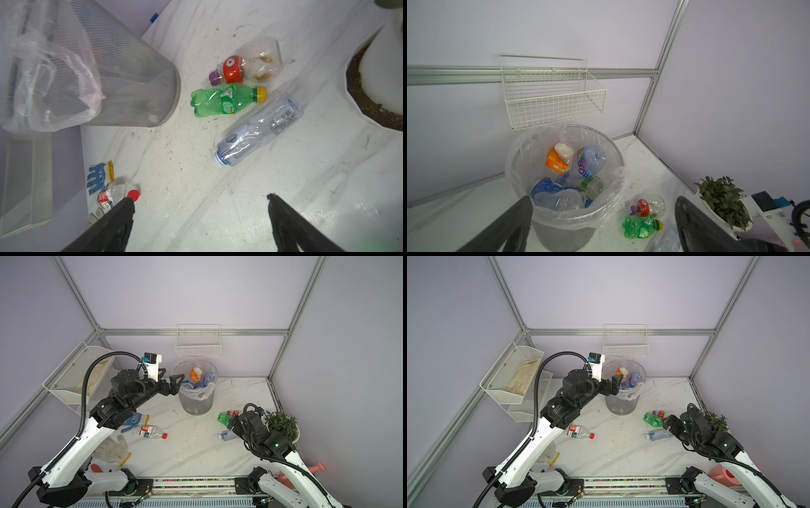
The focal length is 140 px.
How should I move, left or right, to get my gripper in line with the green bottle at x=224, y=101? It's right for the green bottle at x=224, y=101.
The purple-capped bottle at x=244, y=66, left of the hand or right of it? Easy: right.
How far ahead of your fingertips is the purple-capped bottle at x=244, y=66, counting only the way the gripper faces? Close to 25.2 cm.
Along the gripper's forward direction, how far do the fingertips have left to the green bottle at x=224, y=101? 23.6 cm from the fingertips.
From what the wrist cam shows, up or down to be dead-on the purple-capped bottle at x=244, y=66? Head up to aim at the purple-capped bottle at x=244, y=66.
